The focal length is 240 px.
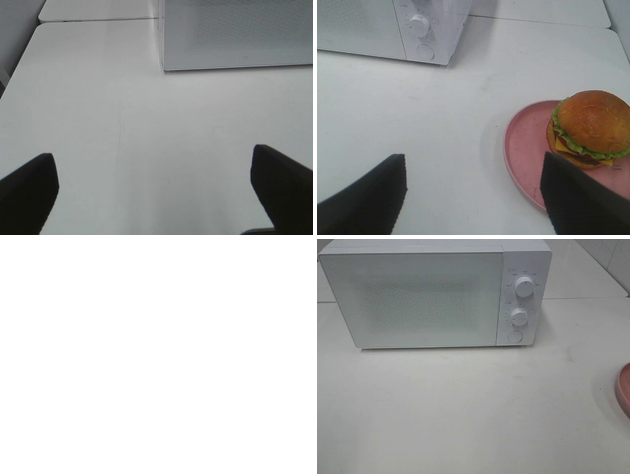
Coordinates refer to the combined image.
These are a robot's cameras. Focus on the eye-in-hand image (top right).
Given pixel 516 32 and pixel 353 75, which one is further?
pixel 516 32

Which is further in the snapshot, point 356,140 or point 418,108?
point 418,108

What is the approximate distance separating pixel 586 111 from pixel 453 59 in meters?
0.329

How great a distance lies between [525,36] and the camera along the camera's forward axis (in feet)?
2.081

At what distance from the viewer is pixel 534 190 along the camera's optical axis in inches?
14.25

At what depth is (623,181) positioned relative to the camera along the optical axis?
372 millimetres

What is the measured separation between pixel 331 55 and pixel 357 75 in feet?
0.349

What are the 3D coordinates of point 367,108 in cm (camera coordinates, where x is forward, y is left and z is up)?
(46.7, 20.2, -0.1)

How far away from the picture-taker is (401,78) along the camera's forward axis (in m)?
0.523

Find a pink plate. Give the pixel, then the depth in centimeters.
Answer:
[528,146], 41.0 centimeters

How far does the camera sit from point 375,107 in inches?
18.44

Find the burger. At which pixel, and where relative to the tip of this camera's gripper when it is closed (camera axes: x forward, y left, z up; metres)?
(591, 126), offset (0.206, -0.156, 0.006)

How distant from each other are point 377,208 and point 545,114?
0.399 meters

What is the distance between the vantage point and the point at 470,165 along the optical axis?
1.284 feet

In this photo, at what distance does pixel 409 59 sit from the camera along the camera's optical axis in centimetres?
53.6

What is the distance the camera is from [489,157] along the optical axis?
40.1 cm

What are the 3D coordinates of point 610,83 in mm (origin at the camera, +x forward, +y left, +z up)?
(523, -292, 51)

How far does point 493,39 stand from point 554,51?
154 millimetres

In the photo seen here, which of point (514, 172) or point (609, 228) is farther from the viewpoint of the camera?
point (514, 172)
